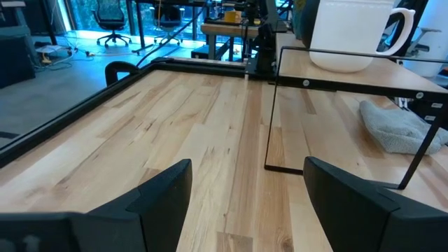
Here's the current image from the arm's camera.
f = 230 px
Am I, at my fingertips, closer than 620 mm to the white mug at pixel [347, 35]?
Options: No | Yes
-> Yes
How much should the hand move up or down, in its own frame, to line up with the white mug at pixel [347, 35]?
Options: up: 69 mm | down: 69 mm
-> up: 69 mm
